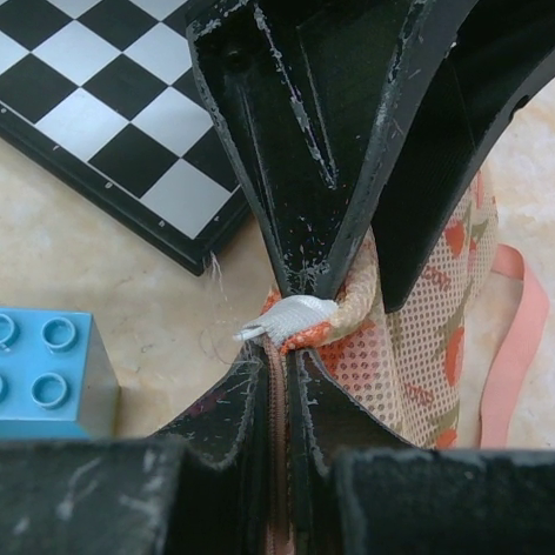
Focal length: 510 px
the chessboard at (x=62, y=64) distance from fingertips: 23.9cm
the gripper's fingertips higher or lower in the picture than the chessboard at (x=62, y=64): lower
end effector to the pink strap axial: 8.4cm
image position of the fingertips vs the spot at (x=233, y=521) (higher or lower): higher
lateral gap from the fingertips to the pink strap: right by 13.9cm
